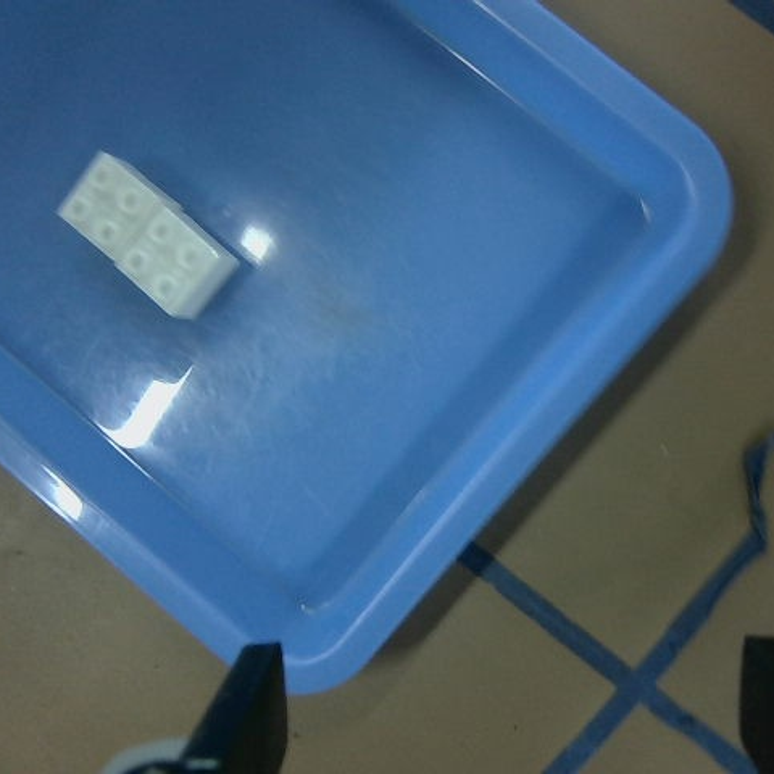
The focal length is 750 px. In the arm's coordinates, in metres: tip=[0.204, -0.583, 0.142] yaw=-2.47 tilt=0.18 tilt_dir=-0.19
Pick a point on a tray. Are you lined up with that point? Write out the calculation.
Tray: pixel (458, 205)
Going straight down, the gripper lands at: (527, 538)
Error right in the image ≈ -0.024 m
Error up in the image ≈ 0.134 m
Image right, in the arm's axes = (cos(yaw), sin(yaw)) = (cos(-2.47), sin(-2.47)) = (-0.783, -0.622)
Image up, in the arm's axes = (-sin(yaw), cos(yaw)) = (0.622, -0.783)
Move = error right × image right + error up × image up = -0.024 × (-0.783, -0.622) + 0.134 × (0.622, -0.783) = (0.102, -0.090) m
Target = tip + move = (0.204, -0.583) + (0.102, -0.090) = (0.306, -0.673) m
Length of the move = √(0.102² + (-0.090)²) = 0.136 m
Lined up (within 0.02 m)? 0.136 ≥ 0.02, so no
